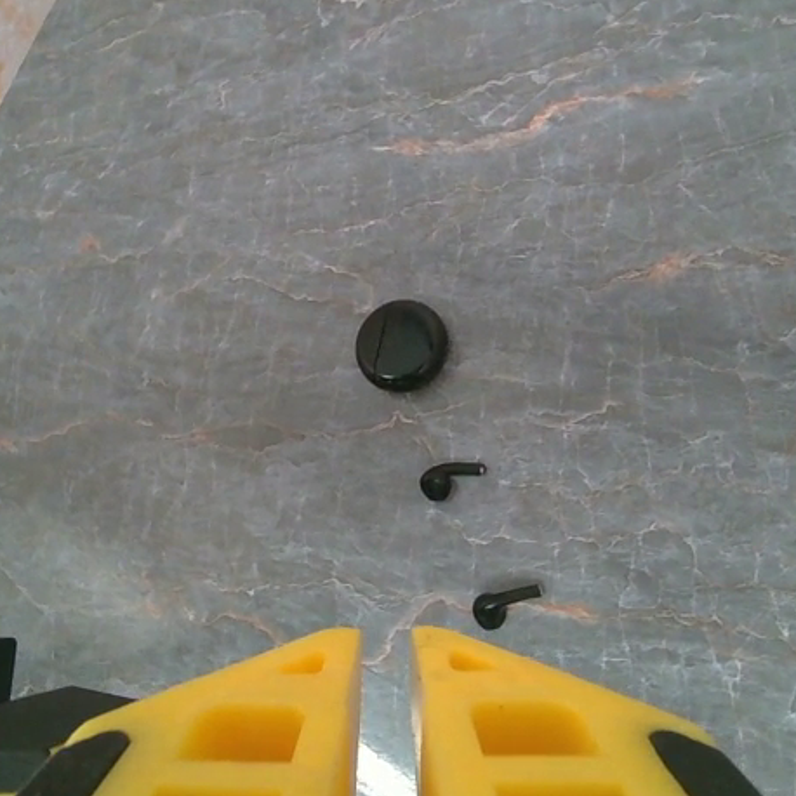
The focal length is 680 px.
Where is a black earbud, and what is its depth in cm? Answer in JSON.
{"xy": [437, 484], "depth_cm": 33.3}
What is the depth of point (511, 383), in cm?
34.1
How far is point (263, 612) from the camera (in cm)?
35.9
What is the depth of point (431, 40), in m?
0.41
